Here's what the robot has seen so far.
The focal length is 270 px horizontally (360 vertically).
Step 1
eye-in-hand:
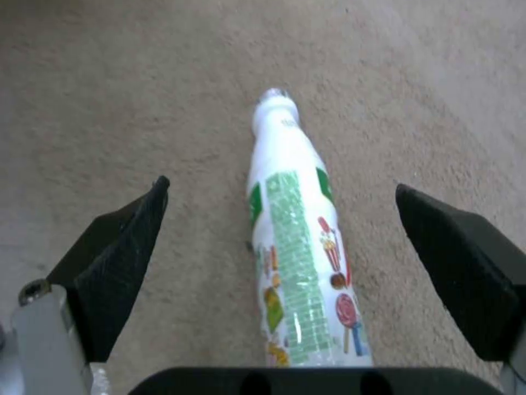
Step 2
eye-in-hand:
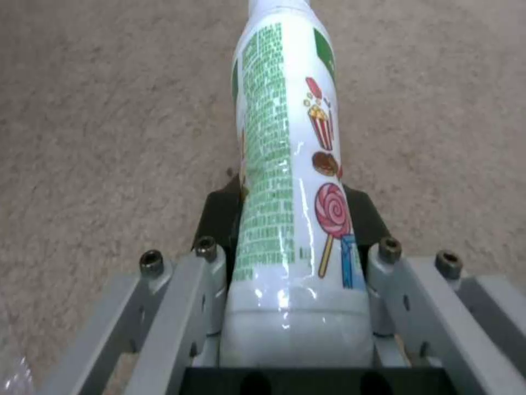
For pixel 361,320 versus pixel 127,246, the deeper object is pixel 127,246.
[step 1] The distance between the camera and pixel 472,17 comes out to 33.3 cm.
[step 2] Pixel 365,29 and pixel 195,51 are 12.7 cm apart.
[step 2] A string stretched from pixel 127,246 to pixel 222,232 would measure 6.1 cm.
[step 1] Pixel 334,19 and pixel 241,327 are 22.9 cm apart.
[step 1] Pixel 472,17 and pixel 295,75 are 28.1 cm apart.
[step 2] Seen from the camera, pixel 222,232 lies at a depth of 9.6 cm.
